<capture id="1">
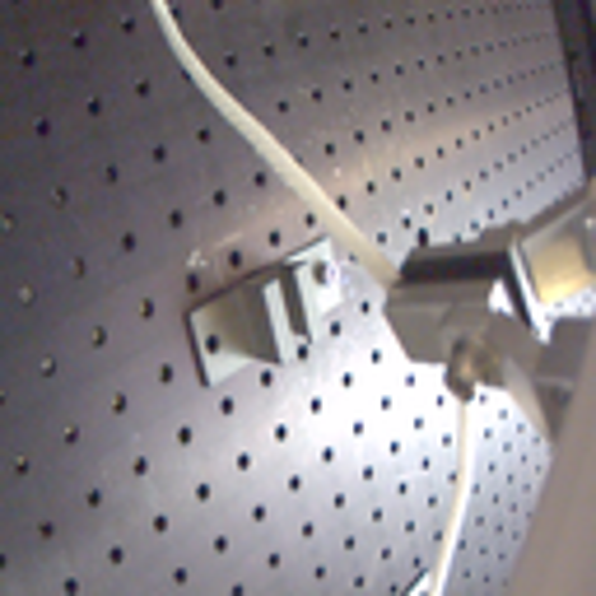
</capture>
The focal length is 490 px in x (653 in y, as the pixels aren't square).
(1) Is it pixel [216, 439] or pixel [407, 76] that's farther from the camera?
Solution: Pixel [407, 76]
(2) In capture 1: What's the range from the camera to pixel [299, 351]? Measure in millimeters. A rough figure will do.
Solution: About 272 millimetres
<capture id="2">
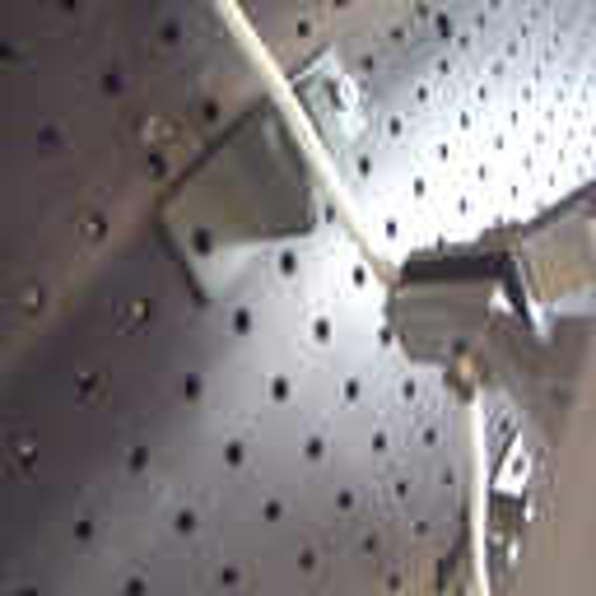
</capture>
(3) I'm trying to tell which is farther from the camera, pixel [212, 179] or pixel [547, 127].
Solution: Pixel [547, 127]
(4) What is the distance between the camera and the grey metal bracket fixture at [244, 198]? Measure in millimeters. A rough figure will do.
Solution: About 162 millimetres
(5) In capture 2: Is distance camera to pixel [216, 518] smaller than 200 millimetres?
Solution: Yes
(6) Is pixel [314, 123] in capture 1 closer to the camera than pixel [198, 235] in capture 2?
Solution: No
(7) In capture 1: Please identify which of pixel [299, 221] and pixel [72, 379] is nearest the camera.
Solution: Pixel [72, 379]
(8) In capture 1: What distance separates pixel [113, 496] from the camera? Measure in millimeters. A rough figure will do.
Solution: About 211 millimetres
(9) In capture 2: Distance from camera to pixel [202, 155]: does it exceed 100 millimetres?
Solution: Yes
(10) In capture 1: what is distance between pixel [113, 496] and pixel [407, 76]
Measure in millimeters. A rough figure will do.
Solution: About 261 millimetres
